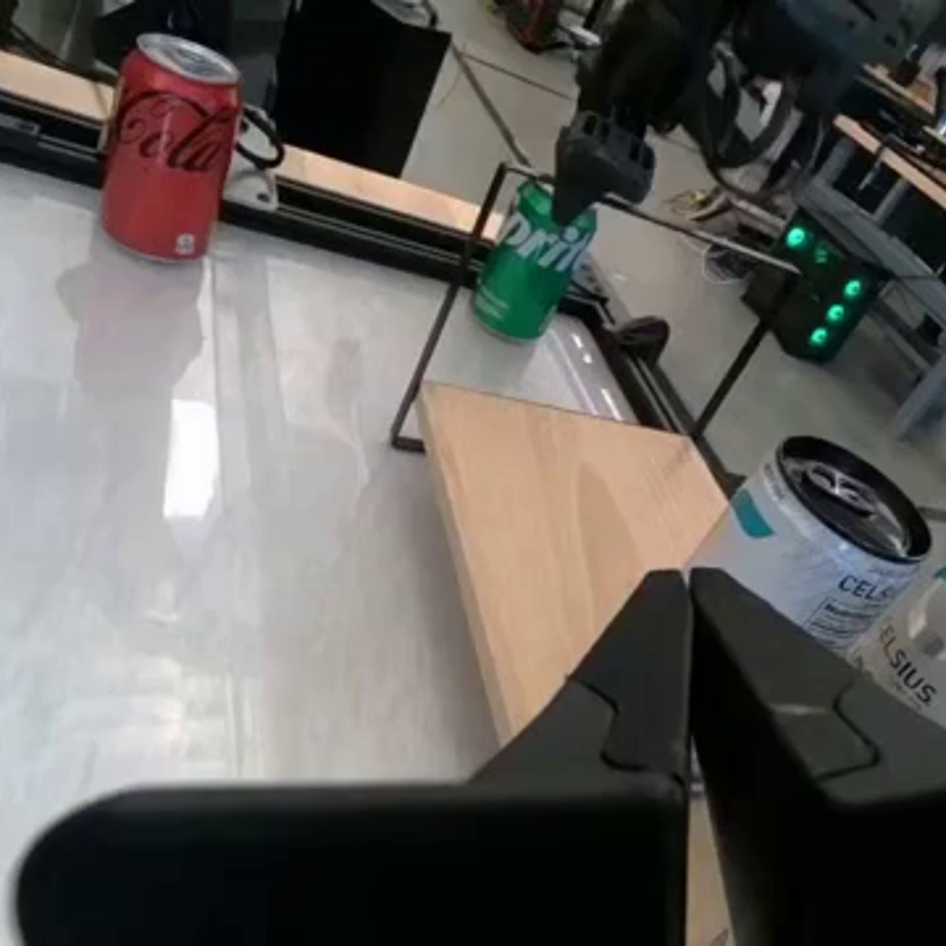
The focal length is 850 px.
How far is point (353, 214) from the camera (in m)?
0.703
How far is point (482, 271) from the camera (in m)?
0.669
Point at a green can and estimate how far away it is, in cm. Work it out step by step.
Pixel: (534, 258)
Endpoints: (495, 248), (569, 282)
Span in pixels = √((569 - 495)² + (282 - 248)²) = 81 px
Physical span ≈ 6.1 cm
Distance = focal length · physical span / span in pixels = 850 · 6.1 / 81 = 64.0 cm
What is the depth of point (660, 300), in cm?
345.3
